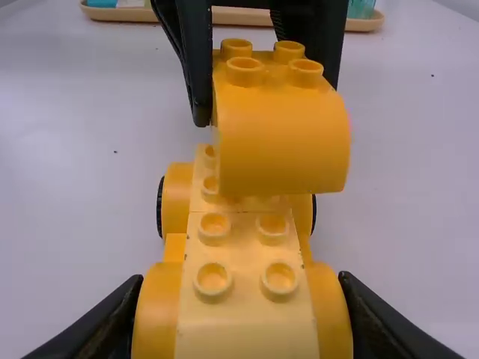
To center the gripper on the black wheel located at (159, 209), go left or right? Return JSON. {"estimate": "left"}
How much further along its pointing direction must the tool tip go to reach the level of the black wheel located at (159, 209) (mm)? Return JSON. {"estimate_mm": 21}
